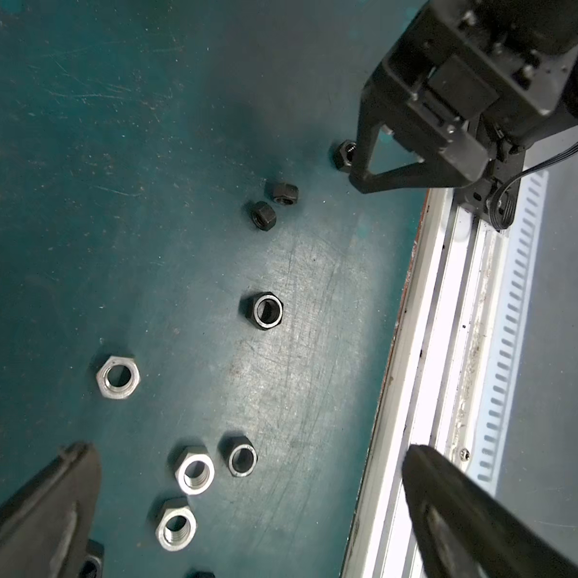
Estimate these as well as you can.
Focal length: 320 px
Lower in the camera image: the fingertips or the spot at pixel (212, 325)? the fingertips
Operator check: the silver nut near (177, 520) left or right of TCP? left
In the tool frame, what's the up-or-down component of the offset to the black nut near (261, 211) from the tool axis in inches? up by 1
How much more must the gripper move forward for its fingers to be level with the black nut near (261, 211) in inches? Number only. 6
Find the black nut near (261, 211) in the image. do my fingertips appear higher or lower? lower
